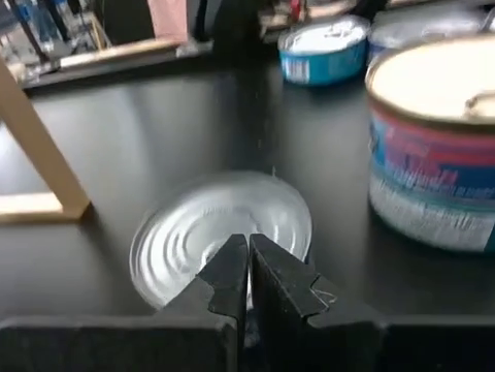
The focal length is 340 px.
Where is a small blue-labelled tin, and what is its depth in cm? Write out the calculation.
Position in the image: (321, 48)
Edge pixels: (281, 64), (365, 43)
Size in the image = √((365 − 281)² + (64 − 43)²) = 87 px
Real size ≈ 7.7 cm
Depth = focal length × real size ÷ size in the image = 340 × 7.7 ÷ 87 = 30.1 cm
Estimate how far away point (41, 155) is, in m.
0.22
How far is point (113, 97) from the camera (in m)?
0.42
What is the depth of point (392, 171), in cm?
15.4
